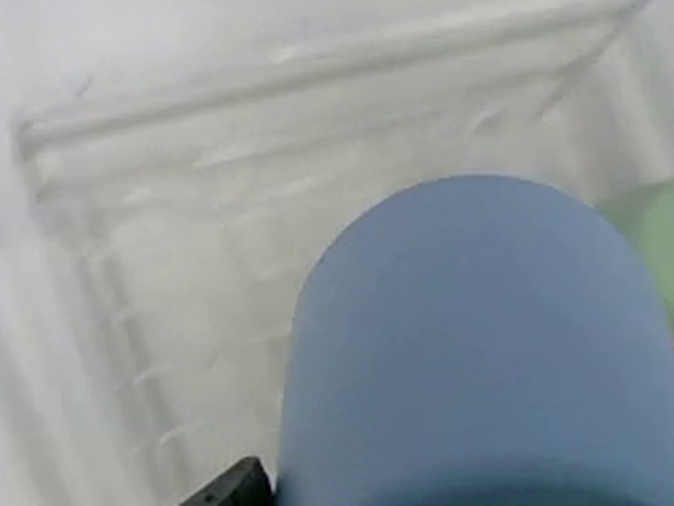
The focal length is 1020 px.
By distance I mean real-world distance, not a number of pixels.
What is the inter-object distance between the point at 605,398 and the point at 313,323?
6.4 centimetres

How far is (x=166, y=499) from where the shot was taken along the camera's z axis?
1.448ft

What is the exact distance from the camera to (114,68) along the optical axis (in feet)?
1.667

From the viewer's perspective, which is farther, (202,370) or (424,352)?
(202,370)

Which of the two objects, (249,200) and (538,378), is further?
(249,200)

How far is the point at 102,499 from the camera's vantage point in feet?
1.435

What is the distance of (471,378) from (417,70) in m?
0.424

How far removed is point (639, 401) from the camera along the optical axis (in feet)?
0.400

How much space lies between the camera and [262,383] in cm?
46.5

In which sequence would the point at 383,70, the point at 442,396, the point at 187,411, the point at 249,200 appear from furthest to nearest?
the point at 383,70, the point at 249,200, the point at 187,411, the point at 442,396

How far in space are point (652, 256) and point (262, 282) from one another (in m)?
0.194

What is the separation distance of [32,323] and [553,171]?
0.260 meters

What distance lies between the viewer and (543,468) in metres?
0.104

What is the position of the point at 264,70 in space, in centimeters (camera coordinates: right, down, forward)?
(-3.3, -8.8, 51.9)

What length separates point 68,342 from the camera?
45.8 centimetres

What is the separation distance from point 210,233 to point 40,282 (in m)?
0.076

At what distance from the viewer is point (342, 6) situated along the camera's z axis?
539 mm

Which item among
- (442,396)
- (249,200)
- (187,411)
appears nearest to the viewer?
(442,396)

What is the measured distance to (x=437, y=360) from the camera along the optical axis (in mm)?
131

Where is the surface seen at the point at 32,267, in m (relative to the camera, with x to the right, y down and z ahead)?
(-0.129, 0.008, 0.468)

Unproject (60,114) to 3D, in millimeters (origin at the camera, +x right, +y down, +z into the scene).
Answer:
(-123, -61, 495)

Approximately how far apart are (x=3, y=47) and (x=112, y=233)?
10.1 cm

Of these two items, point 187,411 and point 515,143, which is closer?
point 187,411
